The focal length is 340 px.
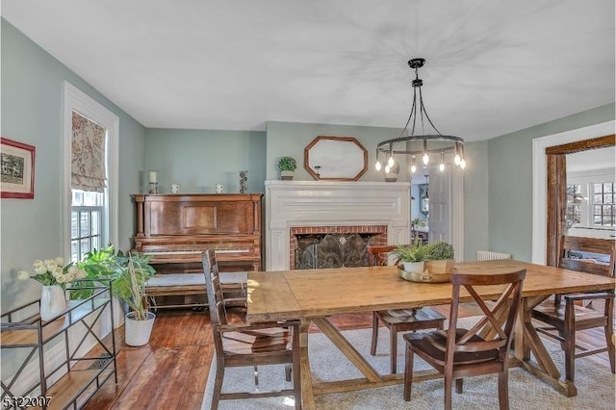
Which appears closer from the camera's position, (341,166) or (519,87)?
(519,87)

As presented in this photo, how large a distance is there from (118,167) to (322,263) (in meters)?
2.84

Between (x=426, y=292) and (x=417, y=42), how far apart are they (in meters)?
1.67

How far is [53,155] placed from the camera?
8.52 feet

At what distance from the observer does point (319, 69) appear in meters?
2.81

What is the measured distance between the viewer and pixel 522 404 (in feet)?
7.17

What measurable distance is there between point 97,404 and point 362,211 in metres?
3.55

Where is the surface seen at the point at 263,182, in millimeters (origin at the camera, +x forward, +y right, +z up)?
(5129, -676, 342)

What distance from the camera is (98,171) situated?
3.46 metres

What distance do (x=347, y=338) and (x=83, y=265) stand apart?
2454 millimetres

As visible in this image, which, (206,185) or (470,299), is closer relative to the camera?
(470,299)

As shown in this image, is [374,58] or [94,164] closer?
[374,58]

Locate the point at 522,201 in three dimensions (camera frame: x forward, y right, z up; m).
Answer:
(4.96, 3.13, 0.05)

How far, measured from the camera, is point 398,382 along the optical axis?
7.68ft

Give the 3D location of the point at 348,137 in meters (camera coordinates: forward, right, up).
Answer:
(4.81, 0.58, 0.96)

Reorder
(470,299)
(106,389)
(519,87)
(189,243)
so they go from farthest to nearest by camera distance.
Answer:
(189,243) > (519,87) > (106,389) > (470,299)

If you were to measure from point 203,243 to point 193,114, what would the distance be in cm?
161

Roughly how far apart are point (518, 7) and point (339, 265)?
3.61 m

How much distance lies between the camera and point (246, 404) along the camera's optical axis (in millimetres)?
2211

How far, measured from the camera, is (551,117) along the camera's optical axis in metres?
4.30

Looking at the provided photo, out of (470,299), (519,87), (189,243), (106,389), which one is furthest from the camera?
(189,243)

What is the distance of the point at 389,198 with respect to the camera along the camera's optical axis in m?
4.84

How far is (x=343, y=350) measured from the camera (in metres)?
2.28
